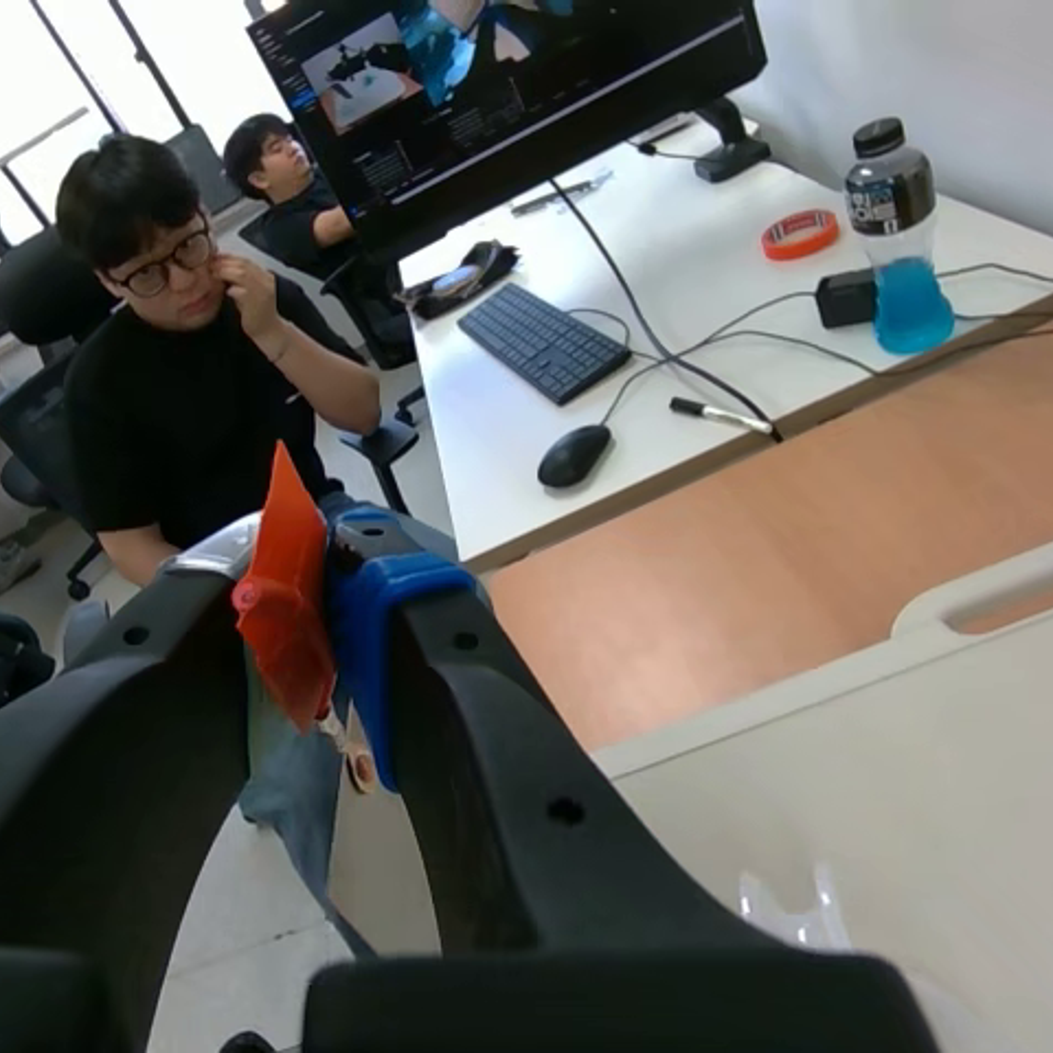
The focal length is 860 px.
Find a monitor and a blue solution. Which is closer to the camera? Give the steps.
Monitor: pixel (437, 108), depth ≈ 116.8 cm
Blue solution: pixel (915, 323), depth ≈ 83.1 cm
Depths: 83.1 < 116.8
Closer: blue solution
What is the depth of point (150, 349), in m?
1.250
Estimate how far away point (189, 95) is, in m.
3.058
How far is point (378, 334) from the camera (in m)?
2.530
